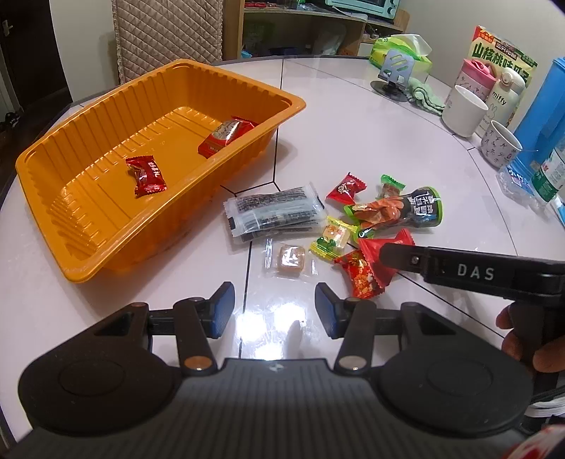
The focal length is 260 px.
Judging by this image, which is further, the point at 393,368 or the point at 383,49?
the point at 383,49

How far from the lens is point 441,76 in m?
0.957

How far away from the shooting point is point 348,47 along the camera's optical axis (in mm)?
1038

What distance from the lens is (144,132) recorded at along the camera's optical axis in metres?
0.308

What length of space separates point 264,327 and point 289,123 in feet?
0.895

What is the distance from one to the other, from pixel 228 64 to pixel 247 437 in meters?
0.568

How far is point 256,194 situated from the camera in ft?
0.805

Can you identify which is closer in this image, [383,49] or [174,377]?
[174,377]

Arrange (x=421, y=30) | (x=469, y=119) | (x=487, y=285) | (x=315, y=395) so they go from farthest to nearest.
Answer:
(x=421, y=30)
(x=469, y=119)
(x=487, y=285)
(x=315, y=395)

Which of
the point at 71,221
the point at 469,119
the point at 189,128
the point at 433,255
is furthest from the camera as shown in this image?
the point at 469,119

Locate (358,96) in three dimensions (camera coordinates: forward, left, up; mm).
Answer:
(435, -154, 236)

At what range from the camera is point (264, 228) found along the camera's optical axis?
0.721 ft

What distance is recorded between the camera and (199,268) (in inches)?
8.50

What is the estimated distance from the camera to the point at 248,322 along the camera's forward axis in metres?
0.195

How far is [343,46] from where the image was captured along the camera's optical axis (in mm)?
1053

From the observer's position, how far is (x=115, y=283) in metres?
0.196

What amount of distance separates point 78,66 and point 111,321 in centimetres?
138.0

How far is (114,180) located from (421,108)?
564mm

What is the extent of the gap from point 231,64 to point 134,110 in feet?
0.881

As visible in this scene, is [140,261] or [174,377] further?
[140,261]

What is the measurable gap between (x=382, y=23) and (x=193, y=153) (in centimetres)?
127.5

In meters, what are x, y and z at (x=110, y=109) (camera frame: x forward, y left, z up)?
(0.258, 0.206, 0.141)

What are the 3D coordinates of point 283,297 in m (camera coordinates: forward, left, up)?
(0.211, -0.006, -0.061)
